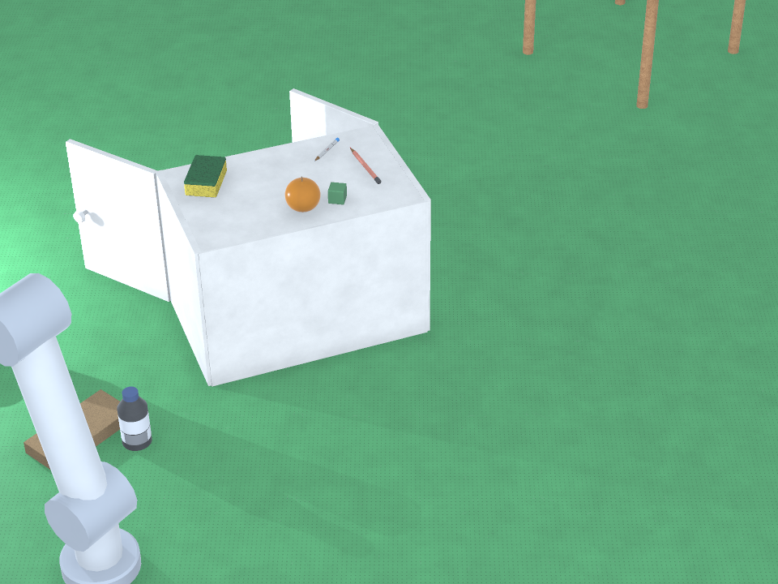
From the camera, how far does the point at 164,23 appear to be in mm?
4389

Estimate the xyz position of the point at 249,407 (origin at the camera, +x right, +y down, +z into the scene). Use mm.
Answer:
(-274, 226, 3174)

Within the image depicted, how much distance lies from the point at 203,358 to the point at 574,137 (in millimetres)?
1201

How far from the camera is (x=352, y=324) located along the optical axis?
10.705ft

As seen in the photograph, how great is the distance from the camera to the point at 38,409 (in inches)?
102.77

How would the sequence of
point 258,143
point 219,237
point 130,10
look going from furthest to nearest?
point 130,10 → point 258,143 → point 219,237

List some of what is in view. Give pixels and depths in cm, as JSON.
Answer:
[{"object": "cube", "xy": [337, 193], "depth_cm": 312.5}, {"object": "bottle", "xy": [134, 420], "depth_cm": 303.3}]

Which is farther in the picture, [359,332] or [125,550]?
[359,332]

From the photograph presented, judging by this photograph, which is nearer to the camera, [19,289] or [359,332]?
[19,289]

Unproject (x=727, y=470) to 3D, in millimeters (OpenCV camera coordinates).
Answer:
(632, 334, 3024)

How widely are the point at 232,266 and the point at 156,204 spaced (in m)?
0.303

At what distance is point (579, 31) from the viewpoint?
4336 millimetres

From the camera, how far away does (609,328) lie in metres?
3.356

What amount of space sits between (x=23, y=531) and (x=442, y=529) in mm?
756

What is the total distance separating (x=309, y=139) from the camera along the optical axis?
3.324m

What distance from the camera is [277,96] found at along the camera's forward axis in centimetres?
409.0

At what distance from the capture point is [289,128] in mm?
3970

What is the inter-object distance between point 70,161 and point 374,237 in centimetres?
68.2
